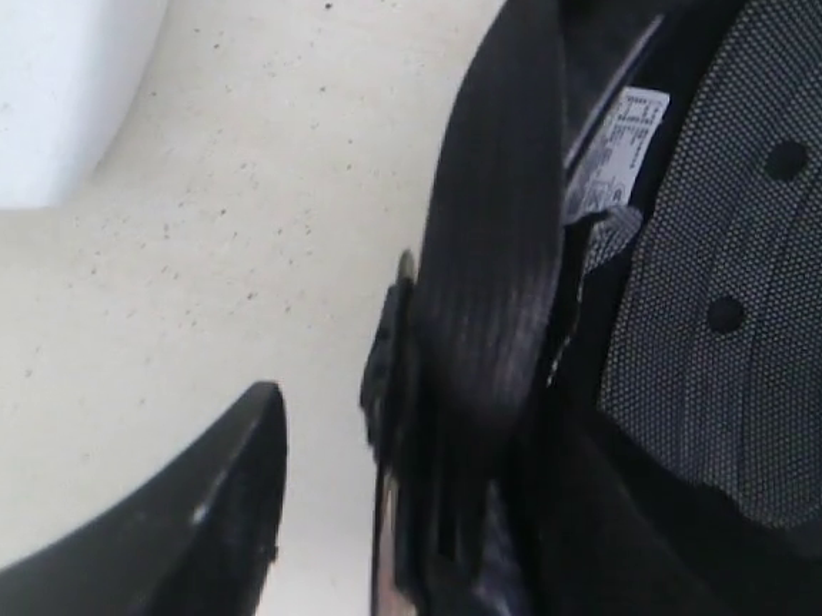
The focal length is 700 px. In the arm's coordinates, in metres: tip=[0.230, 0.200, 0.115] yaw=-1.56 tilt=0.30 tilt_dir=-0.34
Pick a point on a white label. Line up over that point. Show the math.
White label: pixel (608, 170)
Spot straight below the gripper: (417, 431)
Offset right in the image ≈ 0.068 m
Offset up in the image ≈ 0.049 m
Image right, in the arm's axes = (cos(yaw), sin(yaw)) = (cos(-1.56), sin(-1.56)) = (0.011, -1.000)
Image up, in the arm's axes = (-sin(yaw), cos(yaw)) = (1.000, 0.011)
Move = offset right * image right + offset up * image up = 0.068 * (0.011, -1.000) + 0.049 * (1.000, 0.011) = (0.050, -0.067) m
Target = tip + move = (0.230, 0.200) + (0.050, -0.067) = (0.280, 0.133) m
Length of the move = sqrt(0.050^2 + (-0.067)^2) = 0.084 m
Lined up to begin with (within 0.02 m)? 0.084 >= 0.02, so no
